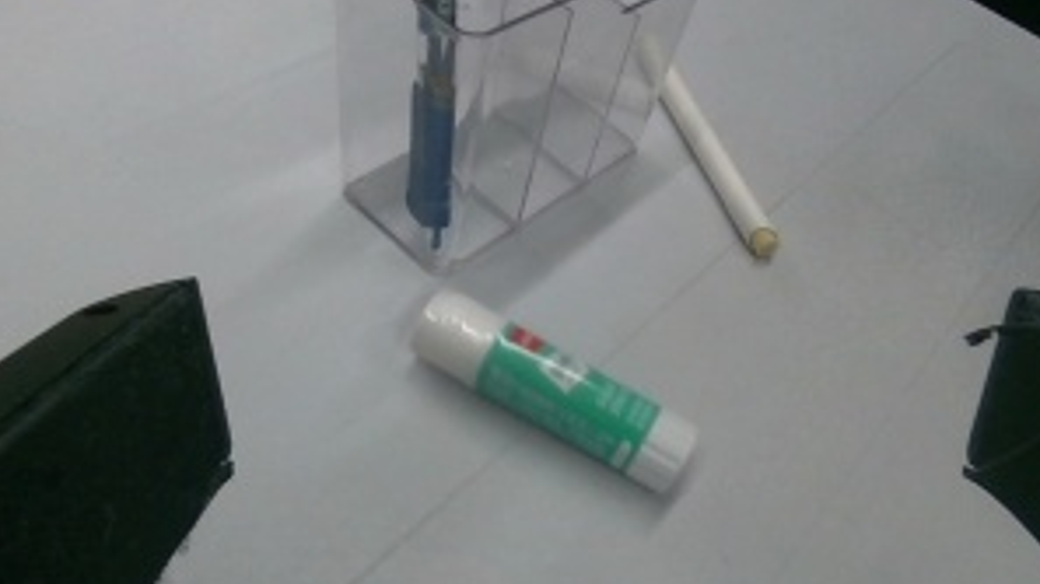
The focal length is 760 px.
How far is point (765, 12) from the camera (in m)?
0.437
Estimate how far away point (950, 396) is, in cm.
30.4
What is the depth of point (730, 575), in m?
0.242
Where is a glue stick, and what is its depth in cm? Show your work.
Location: (488, 351)
Opposite edges: (421, 316), (684, 462)
Apparent size = √((684 - 421)² + (462 - 316)²) = 301 px
Actual size ≈ 9.6 cm
Depth = focal length · actual size / apparent size = 760 · 9.6 / 301 = 24.2 cm
